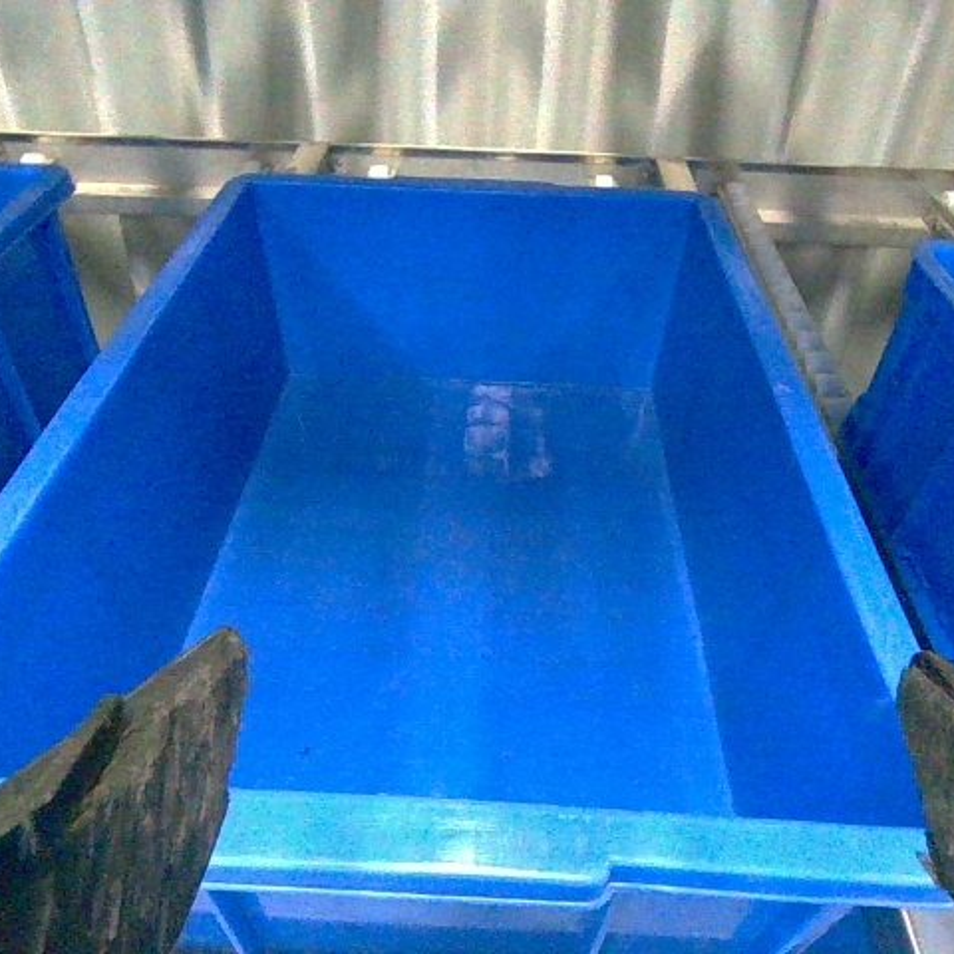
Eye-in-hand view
horizontal and vertical TCP correction for the empty box at (456, 835):
2 centimetres to the left and 12 centimetres down
sensor-to-empty box at (456, 835) distance:
21 centimetres
